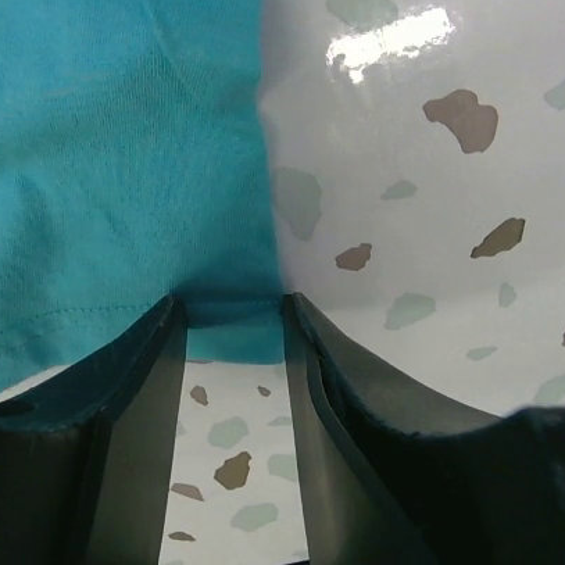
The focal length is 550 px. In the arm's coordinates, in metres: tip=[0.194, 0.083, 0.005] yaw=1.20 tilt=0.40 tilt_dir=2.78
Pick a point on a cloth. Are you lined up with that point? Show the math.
Cloth: at (22, 133)
Going straight down, the gripper lands at: (230, 303)
Offset right in the picture ≈ -0.047 m
Offset up in the picture ≈ 0.049 m
Picture right, in the arm's axes = (cos(yaw), sin(yaw)) = (cos(1.20), sin(1.20)) = (0.362, 0.932)
Picture up, in the arm's axes = (-sin(yaw), cos(yaw)) = (-0.932, 0.362)
Move = offset right · picture right + offset up · picture up = -0.047 · (0.362, 0.932) + 0.049 · (-0.932, 0.362) = (-0.063, -0.026) m
Target = tip + move = (0.194, 0.083) + (-0.063, -0.026) = (0.131, 0.057) m
Distance to move = √((-0.063)² + (-0.026)²) = 0.068 m
Lined up (within 0.02 m)? 0.068 ≥ 0.02, so no
